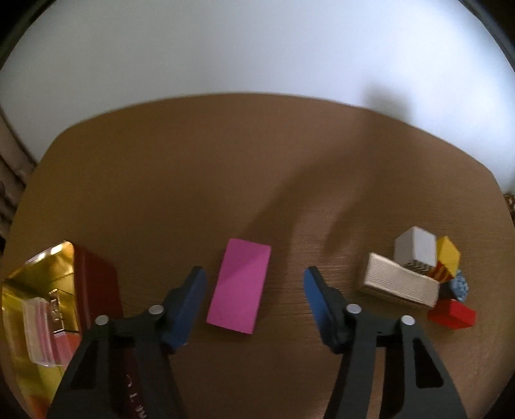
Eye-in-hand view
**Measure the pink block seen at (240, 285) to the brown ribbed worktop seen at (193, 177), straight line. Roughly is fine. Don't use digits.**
Thirteen centimetres.

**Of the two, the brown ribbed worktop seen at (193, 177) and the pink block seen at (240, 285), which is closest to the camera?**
The pink block.

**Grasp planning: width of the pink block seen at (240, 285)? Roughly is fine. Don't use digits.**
Three centimetres.

